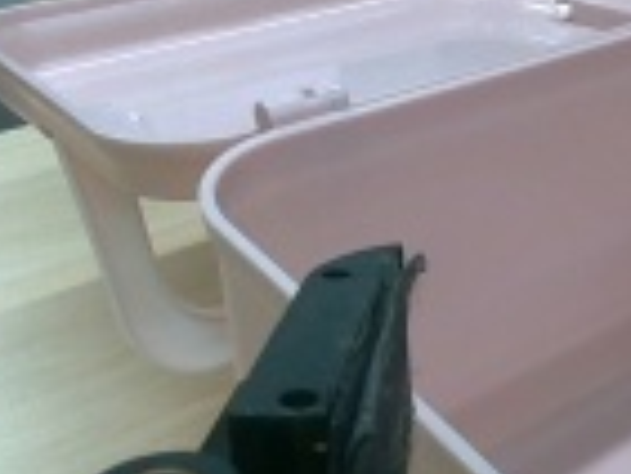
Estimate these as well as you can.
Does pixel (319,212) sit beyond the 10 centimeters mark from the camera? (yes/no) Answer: yes
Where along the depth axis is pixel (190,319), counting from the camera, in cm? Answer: about 29.4 centimeters
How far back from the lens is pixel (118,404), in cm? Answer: about 32.6 centimeters
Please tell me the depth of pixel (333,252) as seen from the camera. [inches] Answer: about 8.8 inches
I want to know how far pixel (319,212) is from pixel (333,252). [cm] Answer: about 1.1 centimeters
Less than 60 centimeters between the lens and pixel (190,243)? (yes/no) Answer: yes
